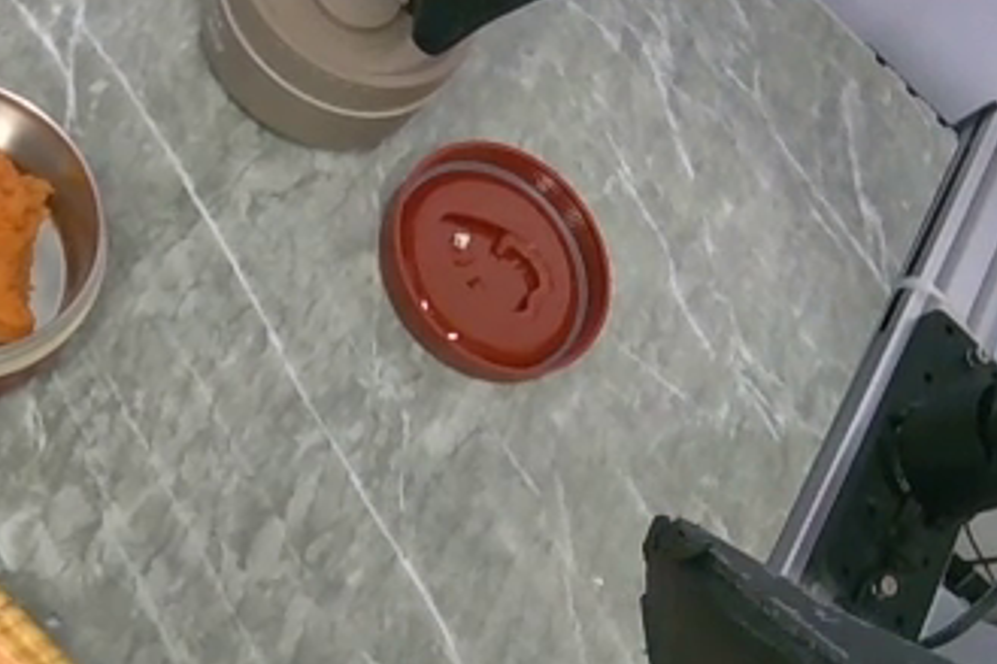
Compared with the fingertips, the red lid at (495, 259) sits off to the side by 72 mm right.
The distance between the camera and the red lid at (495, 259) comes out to 567 mm.
